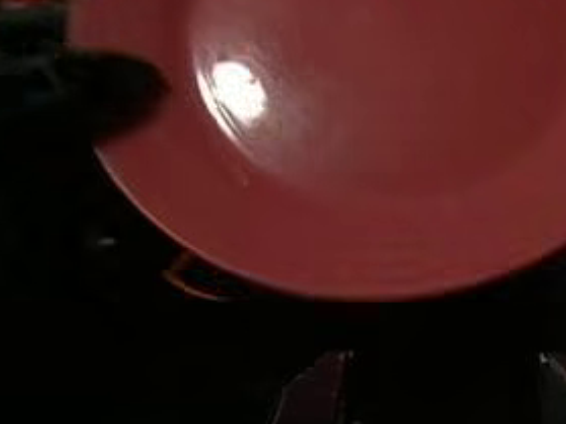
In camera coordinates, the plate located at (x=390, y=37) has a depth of 28.8 cm.
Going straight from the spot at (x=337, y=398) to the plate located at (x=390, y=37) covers 21.4 cm.
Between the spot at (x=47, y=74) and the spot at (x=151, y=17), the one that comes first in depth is the spot at (x=47, y=74).
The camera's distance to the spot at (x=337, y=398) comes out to 9.4 cm.
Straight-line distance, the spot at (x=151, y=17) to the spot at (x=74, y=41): 2.9 cm.
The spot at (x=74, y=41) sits 30.0 cm from the camera.
